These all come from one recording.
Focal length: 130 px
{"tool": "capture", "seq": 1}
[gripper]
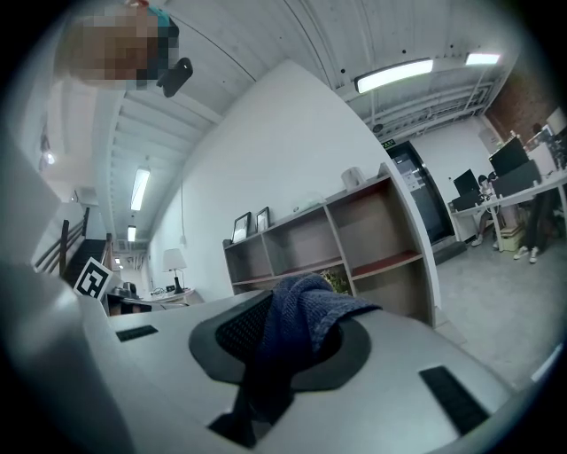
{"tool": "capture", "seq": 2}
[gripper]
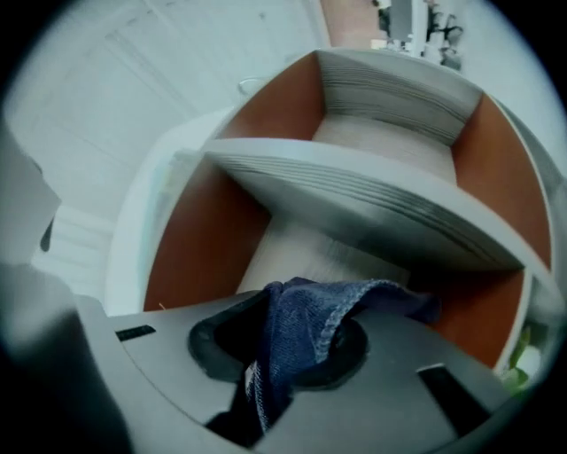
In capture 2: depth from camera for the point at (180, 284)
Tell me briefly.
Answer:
Depth: 0.096 m.
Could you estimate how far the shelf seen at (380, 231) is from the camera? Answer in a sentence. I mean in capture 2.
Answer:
I'd estimate 0.079 m.
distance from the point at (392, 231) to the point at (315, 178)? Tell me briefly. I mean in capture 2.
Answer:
Approximately 0.059 m.
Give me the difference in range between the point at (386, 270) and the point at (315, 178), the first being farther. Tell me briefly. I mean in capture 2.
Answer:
Roughly 0.074 m.
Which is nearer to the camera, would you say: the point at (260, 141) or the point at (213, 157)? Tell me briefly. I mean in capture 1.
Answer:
The point at (260, 141), by the look of it.
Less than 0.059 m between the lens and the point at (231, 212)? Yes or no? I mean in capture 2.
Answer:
No
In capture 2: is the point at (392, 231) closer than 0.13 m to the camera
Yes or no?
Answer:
Yes
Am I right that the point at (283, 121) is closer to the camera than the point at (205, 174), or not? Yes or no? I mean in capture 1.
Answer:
Yes
